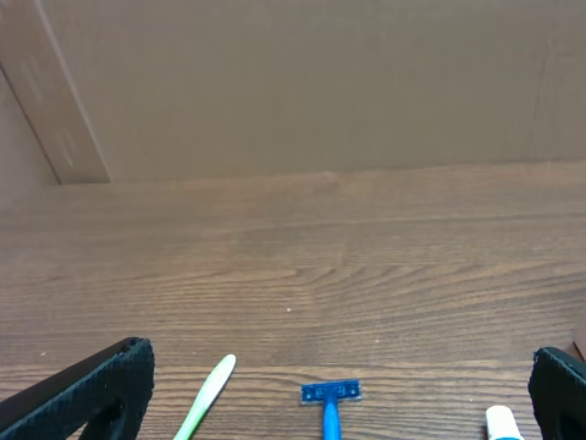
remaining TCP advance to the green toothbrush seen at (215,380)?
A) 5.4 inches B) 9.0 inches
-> A
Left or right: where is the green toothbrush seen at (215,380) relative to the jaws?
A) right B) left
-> B
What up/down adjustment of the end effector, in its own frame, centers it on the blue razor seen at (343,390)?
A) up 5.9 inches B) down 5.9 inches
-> B
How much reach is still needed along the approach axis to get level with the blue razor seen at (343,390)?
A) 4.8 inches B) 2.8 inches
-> A
